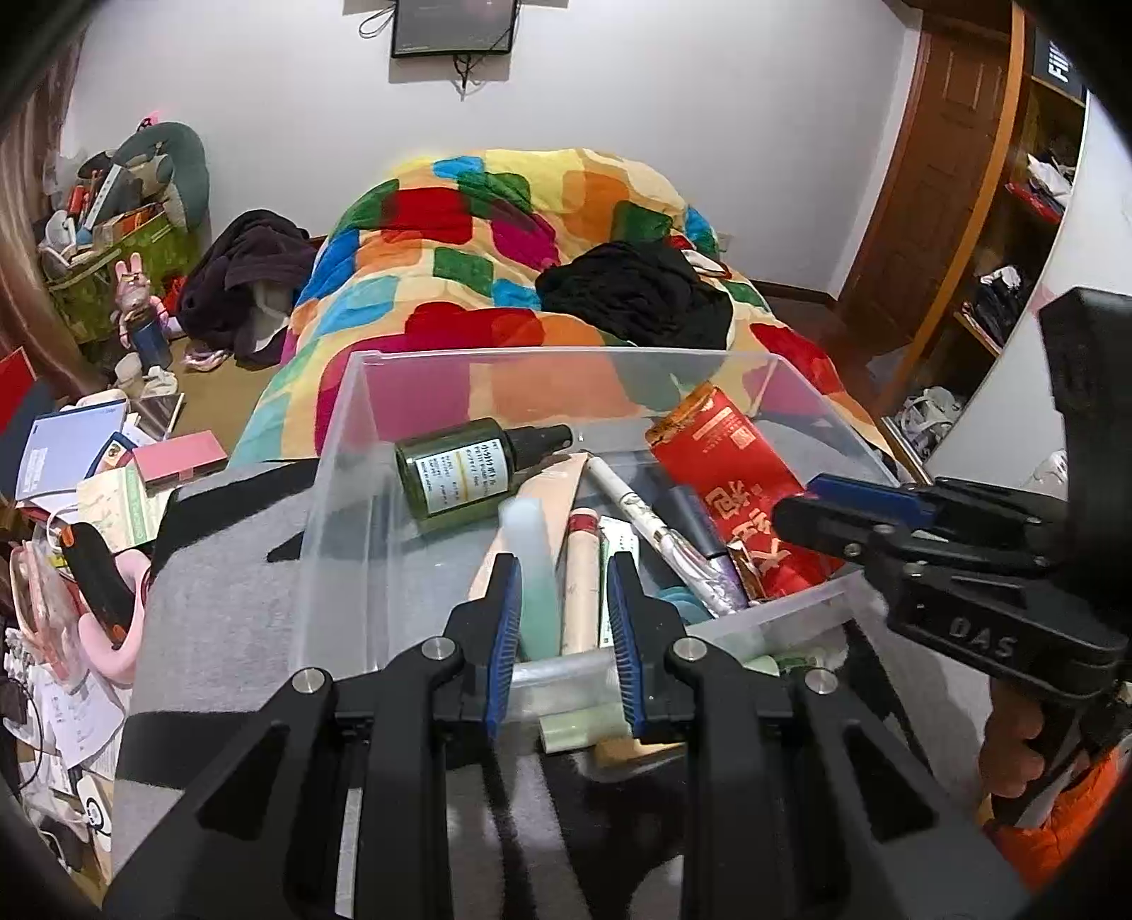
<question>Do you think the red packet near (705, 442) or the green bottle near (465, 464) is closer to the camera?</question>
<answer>The green bottle</answer>
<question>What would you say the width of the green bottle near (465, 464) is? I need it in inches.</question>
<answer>1.5 in</answer>
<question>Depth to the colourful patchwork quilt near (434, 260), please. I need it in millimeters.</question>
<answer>589 mm</answer>
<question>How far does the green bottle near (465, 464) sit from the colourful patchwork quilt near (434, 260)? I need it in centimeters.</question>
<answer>51.6 cm</answer>
